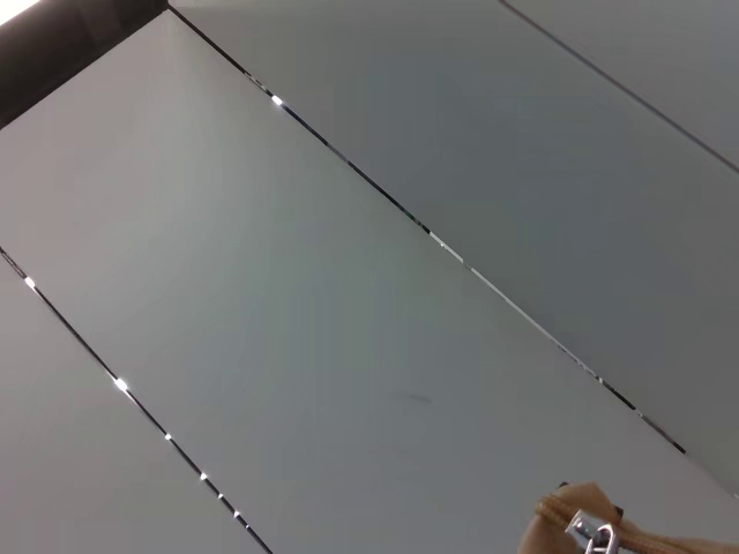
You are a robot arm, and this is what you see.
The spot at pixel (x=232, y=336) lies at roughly 84.4 cm from the camera.
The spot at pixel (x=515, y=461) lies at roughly 79.5 cm from the camera.
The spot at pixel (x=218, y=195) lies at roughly 91.2 cm from the camera.
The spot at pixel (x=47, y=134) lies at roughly 94.0 cm from the camera.
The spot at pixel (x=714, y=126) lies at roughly 47.1 cm from the camera.
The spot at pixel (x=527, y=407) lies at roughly 81.7 cm from the camera.
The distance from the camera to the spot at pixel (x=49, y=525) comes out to 76.5 cm.
